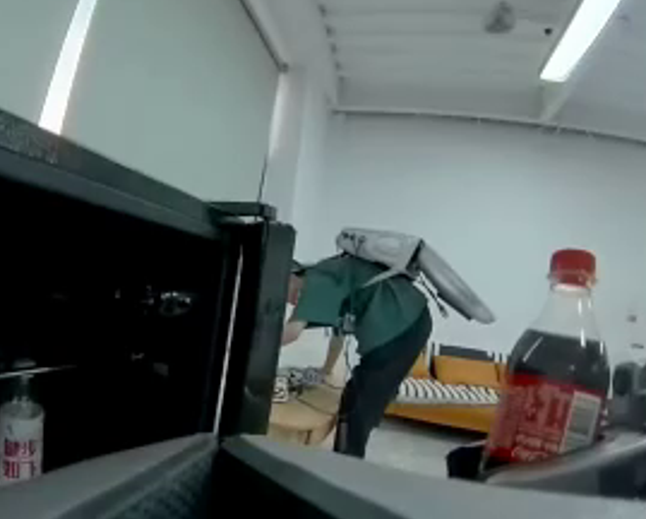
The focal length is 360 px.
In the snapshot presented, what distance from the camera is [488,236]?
3.41m

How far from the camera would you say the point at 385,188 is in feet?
11.54

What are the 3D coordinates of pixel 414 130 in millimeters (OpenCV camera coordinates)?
(927, -1250, 3564)

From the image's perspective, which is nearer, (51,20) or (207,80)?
(51,20)

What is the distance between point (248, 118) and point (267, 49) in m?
0.65

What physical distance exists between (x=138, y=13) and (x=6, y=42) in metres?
0.61

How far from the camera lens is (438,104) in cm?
347.6

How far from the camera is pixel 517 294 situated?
3.35 meters

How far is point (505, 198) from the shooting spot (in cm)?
343.0

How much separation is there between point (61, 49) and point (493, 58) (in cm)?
316.6

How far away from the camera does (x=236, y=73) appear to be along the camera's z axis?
6.481 ft

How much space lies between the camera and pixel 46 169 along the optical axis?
157mm

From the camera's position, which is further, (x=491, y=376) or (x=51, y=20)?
(x=491, y=376)

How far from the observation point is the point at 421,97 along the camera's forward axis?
3.50 meters

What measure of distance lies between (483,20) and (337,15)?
1.09 metres

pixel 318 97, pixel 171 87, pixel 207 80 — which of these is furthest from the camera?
pixel 318 97

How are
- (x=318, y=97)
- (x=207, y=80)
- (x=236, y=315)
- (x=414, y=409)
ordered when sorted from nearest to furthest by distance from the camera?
(x=236, y=315) < (x=207, y=80) < (x=414, y=409) < (x=318, y=97)

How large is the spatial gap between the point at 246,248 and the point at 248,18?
226.6 centimetres

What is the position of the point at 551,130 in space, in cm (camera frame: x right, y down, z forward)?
(232.1, -124.8, 344.8)

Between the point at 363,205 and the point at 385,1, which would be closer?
the point at 385,1

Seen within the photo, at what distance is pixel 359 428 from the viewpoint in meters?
1.58

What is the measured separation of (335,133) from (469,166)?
1.34m

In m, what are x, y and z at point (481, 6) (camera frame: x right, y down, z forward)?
(1.171, -1.704, 2.236)
